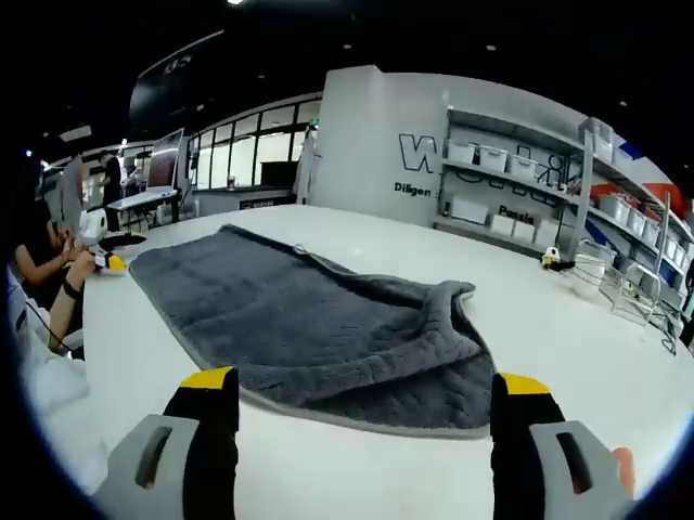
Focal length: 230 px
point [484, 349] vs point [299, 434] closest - Point [299, 434].
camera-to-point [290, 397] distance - 15.8 centimetres.
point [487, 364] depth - 21.4 centimetres.
